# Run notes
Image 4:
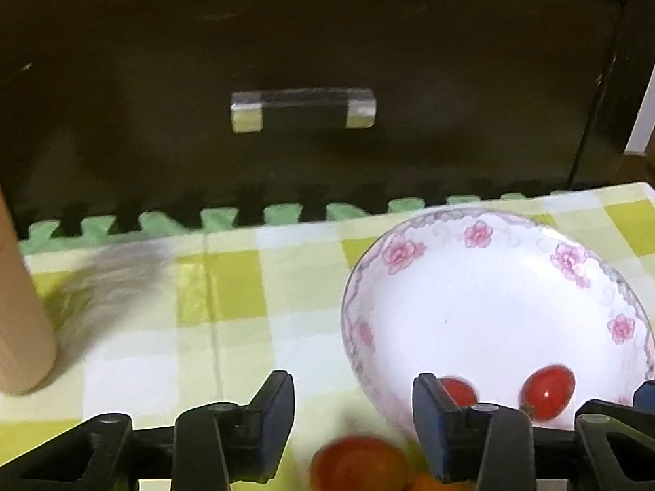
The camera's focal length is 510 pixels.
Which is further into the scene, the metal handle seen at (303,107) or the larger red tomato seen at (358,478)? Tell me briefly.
It would be the metal handle.
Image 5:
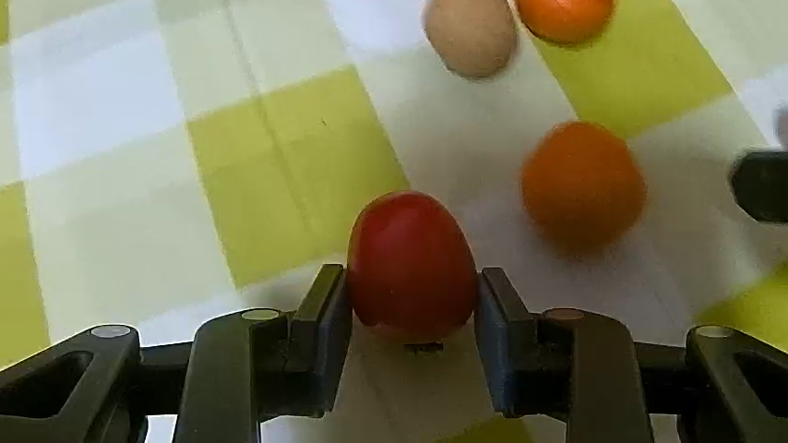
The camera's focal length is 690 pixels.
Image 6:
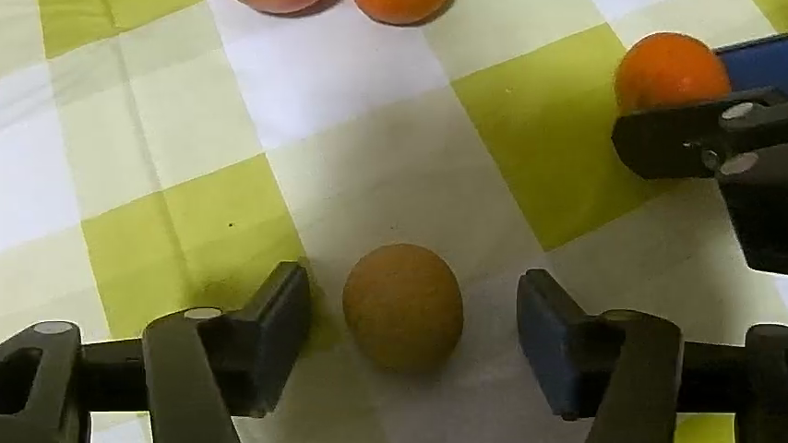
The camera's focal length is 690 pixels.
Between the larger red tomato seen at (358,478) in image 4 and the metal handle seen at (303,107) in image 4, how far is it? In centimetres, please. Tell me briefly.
I'd say 21.7 cm.
